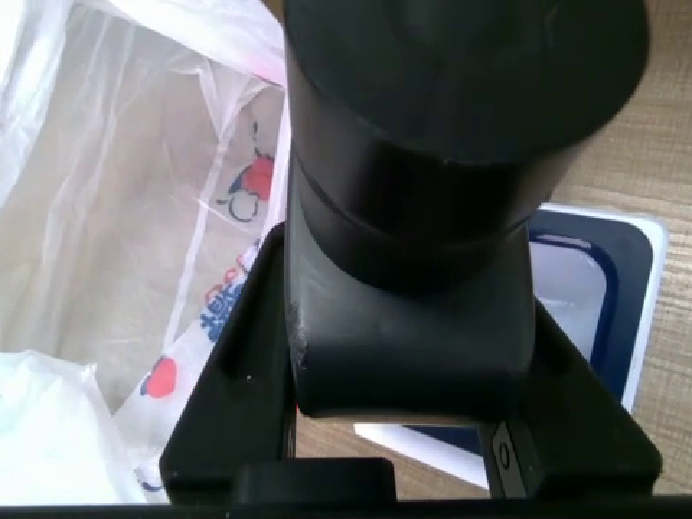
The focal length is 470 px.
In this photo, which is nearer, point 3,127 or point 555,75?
point 555,75

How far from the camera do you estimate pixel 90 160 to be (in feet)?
1.131

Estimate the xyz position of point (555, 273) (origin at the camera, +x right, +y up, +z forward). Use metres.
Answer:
(0.078, -0.005, 0.177)

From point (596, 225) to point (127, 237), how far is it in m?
0.317

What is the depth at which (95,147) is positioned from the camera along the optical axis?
0.343m

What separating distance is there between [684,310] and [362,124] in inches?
8.92

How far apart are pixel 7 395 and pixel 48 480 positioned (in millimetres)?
66

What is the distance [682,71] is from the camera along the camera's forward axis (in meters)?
0.233

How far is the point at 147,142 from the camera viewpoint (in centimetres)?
36.3

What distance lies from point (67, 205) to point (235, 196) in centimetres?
13.4

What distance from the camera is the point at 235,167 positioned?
1.093 ft

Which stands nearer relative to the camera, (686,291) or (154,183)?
(686,291)

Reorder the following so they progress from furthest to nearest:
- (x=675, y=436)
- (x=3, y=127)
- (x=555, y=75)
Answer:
1. (x=3, y=127)
2. (x=675, y=436)
3. (x=555, y=75)

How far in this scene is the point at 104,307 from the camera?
13.80 inches

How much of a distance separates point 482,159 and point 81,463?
25.5 centimetres

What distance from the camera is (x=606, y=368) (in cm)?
16.3

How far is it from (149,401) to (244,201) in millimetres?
145

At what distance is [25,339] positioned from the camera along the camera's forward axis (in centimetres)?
34.2

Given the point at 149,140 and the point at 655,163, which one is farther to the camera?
the point at 149,140

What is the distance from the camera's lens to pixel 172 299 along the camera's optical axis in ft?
1.075

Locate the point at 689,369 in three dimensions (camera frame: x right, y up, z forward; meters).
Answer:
(0.148, -0.048, 0.206)

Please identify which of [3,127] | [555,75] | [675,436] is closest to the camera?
[555,75]

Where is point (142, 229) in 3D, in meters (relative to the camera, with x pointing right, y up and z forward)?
(-0.156, 0.023, 0.352)
